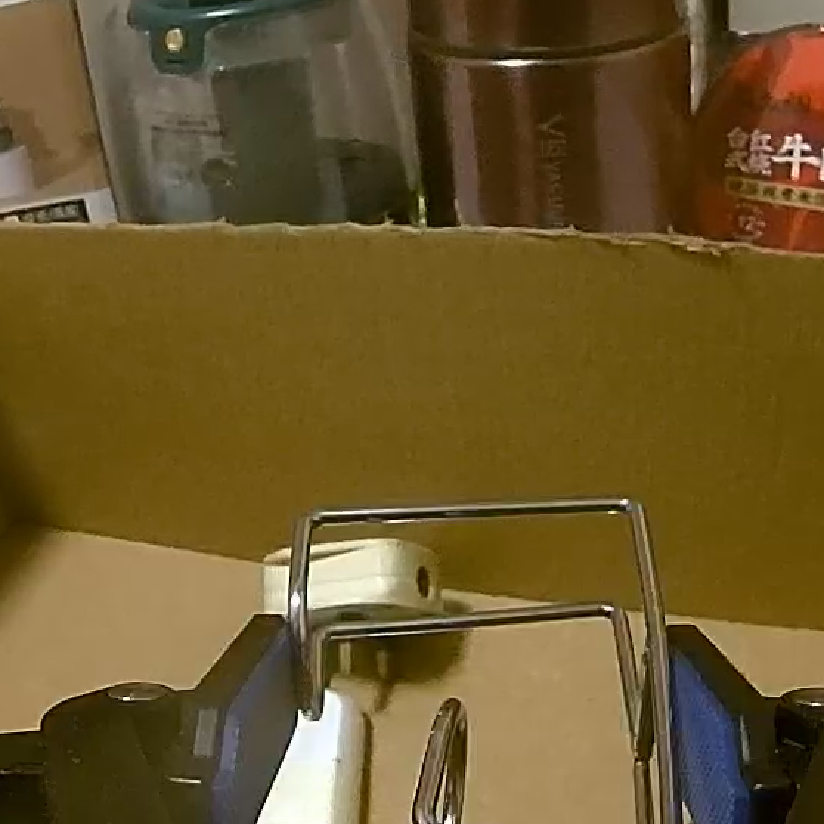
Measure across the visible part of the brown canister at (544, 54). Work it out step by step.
Physical span ≈ 11.0 cm
Endpoints: (410, 66), (688, 43)
Span in the image = √((688 − 410)² + (66 − 43)²) = 279 px
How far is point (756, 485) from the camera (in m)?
0.30
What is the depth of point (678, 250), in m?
0.27
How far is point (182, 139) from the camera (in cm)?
43.3
